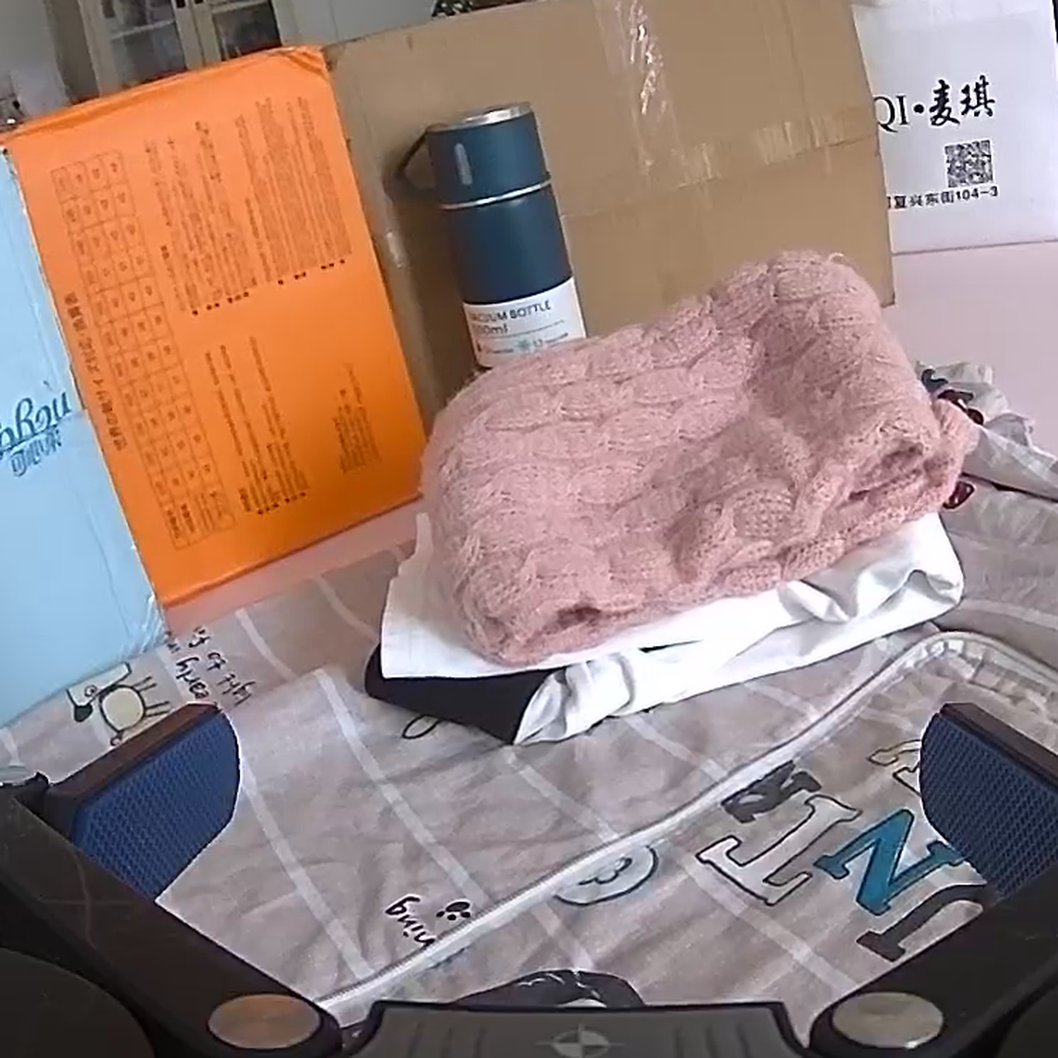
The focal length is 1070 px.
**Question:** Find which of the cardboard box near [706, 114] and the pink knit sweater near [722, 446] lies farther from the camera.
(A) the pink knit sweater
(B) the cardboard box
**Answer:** (B) the cardboard box

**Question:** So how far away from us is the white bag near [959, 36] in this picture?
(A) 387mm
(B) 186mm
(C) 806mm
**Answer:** (C) 806mm

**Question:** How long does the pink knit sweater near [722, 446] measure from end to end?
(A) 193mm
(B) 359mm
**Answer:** (A) 193mm

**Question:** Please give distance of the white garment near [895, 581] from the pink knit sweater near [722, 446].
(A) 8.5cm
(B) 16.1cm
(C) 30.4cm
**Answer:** (A) 8.5cm

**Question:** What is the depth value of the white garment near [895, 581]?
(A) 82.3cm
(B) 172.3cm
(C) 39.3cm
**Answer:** (C) 39.3cm

